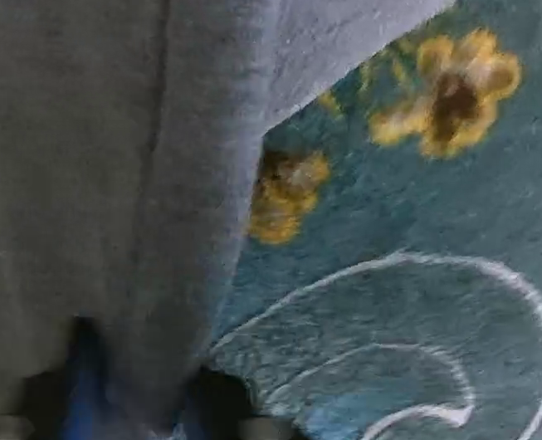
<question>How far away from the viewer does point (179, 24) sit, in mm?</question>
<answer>105</answer>
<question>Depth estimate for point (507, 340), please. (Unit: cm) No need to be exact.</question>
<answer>15</answer>
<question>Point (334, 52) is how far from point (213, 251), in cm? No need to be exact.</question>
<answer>7</answer>
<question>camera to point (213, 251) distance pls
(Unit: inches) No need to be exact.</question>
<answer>4</answer>
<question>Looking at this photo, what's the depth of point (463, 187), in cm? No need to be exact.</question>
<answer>15</answer>
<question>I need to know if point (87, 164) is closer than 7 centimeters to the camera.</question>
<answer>Nope.</answer>
